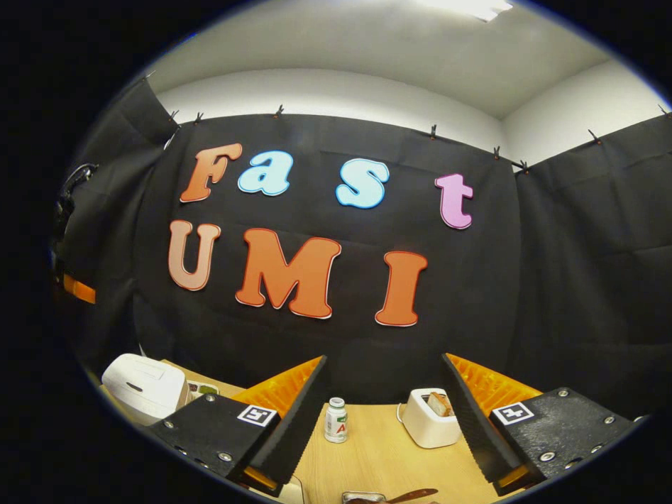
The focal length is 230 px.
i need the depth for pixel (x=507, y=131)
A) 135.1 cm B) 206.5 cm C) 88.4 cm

A

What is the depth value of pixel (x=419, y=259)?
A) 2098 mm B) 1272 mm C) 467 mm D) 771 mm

D

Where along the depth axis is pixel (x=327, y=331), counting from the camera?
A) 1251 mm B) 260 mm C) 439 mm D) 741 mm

D

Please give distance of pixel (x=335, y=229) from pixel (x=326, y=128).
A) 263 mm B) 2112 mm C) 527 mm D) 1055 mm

C

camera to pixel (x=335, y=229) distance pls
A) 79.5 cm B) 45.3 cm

A

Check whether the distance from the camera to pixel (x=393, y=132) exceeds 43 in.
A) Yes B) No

B

